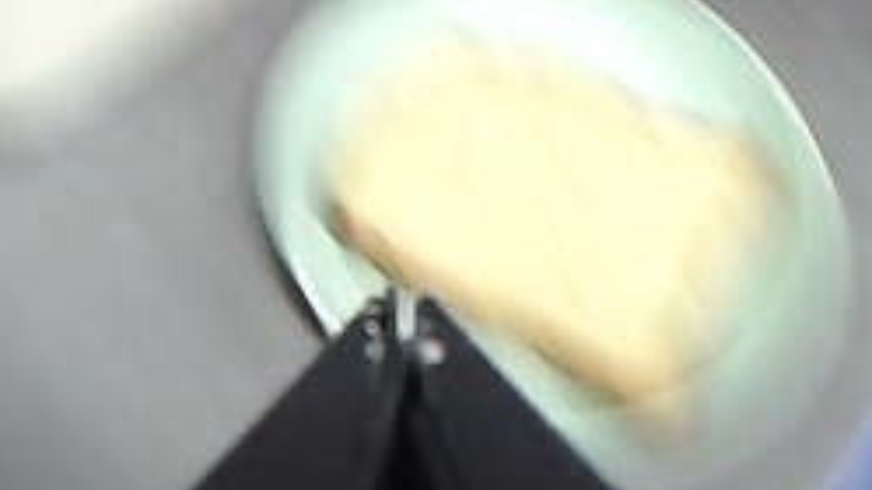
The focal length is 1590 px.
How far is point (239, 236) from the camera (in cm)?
56.8
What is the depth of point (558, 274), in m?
0.56
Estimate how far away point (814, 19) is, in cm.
64.3
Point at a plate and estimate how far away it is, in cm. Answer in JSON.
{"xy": [565, 1], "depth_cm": 63.0}
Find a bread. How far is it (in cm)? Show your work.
Position in the image: (579, 218)
Opposite edges: (347, 127), (720, 287)
Apparent span = sqrt((720 - 347)^2 + (287 - 127)^2) = 406 px
Physical span: about 14.5 cm
Depth = focal length * physical span / apparent span = 1590 * 14.5 / 406 = 56.8 cm
